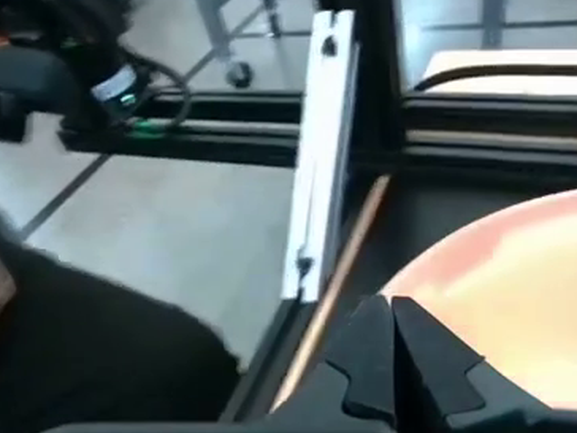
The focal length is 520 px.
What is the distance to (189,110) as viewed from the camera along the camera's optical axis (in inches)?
15.90

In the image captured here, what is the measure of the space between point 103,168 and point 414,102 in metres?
1.802

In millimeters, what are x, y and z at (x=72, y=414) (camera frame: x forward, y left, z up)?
(295, 122, -112)

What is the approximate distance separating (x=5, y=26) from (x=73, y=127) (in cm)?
8.0

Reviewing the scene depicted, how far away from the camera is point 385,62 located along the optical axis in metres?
0.277

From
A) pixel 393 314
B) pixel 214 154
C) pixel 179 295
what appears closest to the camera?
pixel 393 314

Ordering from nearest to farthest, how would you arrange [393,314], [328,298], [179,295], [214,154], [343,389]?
[343,389]
[393,314]
[328,298]
[214,154]
[179,295]

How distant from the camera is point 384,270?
0.883ft

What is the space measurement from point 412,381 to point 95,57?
367 millimetres

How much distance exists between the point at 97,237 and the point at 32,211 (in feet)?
1.219

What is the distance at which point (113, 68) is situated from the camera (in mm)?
394

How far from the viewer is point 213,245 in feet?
4.793

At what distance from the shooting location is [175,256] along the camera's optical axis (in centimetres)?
146.1

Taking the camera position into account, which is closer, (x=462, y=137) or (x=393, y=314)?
(x=393, y=314)

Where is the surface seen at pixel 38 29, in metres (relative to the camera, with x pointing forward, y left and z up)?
(0.357, 0.166, 0.125)

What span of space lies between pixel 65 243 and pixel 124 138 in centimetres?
135.7

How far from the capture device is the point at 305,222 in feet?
0.876

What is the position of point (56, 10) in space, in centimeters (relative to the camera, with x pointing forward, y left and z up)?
(35.0, 15.1, 13.5)

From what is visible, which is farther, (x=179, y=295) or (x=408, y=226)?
(x=179, y=295)

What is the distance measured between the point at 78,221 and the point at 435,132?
159.2 cm

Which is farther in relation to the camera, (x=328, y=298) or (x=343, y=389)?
(x=328, y=298)

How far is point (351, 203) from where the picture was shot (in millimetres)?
314

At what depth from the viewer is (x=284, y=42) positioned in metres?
2.256
